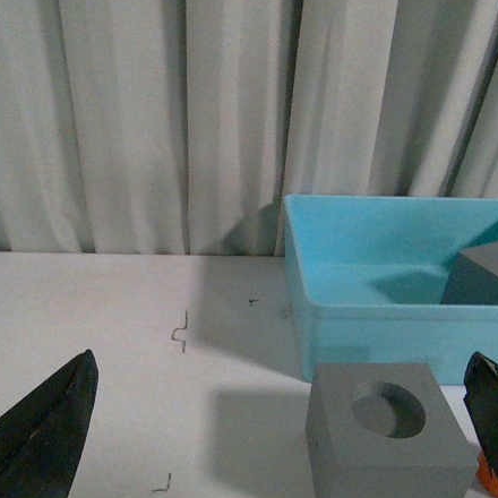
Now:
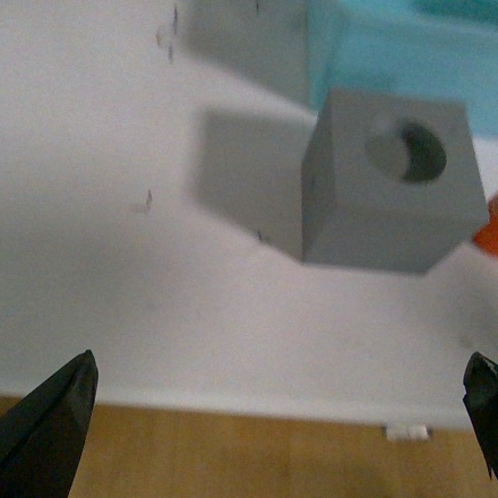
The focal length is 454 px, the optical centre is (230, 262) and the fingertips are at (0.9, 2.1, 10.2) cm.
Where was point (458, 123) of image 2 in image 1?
[428, 380]
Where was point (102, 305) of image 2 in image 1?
out of view
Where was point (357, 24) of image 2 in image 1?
[327, 311]
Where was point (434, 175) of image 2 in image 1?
[419, 429]
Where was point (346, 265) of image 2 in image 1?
out of view
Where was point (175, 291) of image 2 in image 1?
out of view
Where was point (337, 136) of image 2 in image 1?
[327, 403]
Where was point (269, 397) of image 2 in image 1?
out of view
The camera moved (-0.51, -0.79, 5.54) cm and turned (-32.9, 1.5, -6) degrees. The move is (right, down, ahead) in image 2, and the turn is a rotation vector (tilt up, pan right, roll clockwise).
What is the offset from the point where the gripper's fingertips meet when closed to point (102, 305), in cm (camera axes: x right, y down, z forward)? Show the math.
Match in image 1: out of view, so can't triangulate
Depth by eye: about 29.8 cm
Right of the camera = (x - centre x) * depth / focal length = (102 - 230) * 29.8 / 454 = -8.4 cm
Down from the camera = (y - centre y) * depth / focal length = (305 - 262) * 29.8 / 454 = 2.8 cm
Offset = (right, down, depth) - fingertips = (-8.4, 2.8, 29.8) - (0.9, 2.1, 10.2) = (-9.3, 0.7, 19.6) cm
Is that point where the fingertips would close? no
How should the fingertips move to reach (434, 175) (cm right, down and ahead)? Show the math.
Match in image 1: (419, 429)
Lens distortion: small
With the camera's turn undone = (419, 429) rotated by (32.9, -1.5, 6) degrees = (392, 177)
Disparity in x = 392 - 434 = -42 px
Pixels from centre = 392 - 230 = 162 px
Depth = (focal length * move right - pixels from centre * move ahead) / disparity = (454 * (-0.51) - 162 * 5.54) / (-42) = (-231.54 - 897.48) / (-42) = -1129.02 / (-42) = 26.9 cm
Right of the camera = (x - centre x) * depth / focal length = (434 - 230) * 26.9 / 454 = 12.1 cm
Down from the camera = (y - centre y) * depth / focal length = (175 - 262) * 26.9 / 454 = -5.2 cm
Offset = (right, down, depth) - fingertips = (12.1, -5.2, 26.9) - (0.9, 2.1, 10.2) = (11.2, -7.3, 16.7) cm
Is that point where the fingertips would close? no
